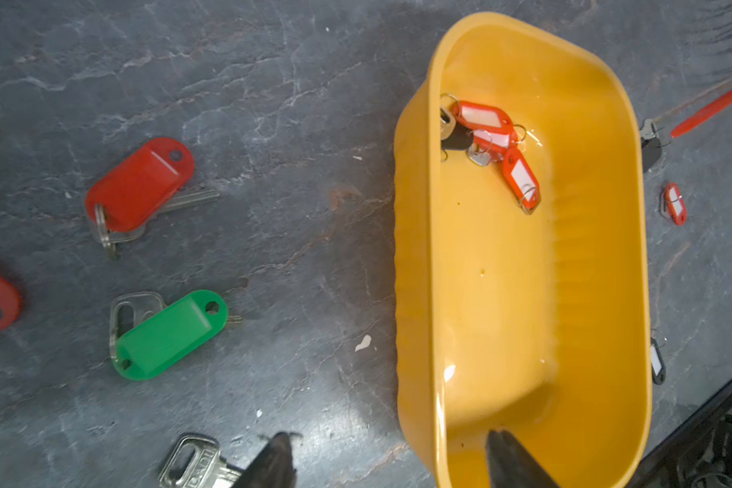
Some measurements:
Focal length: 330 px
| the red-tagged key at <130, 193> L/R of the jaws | left |
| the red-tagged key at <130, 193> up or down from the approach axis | up |
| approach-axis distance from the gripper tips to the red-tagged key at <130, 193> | 8 cm |
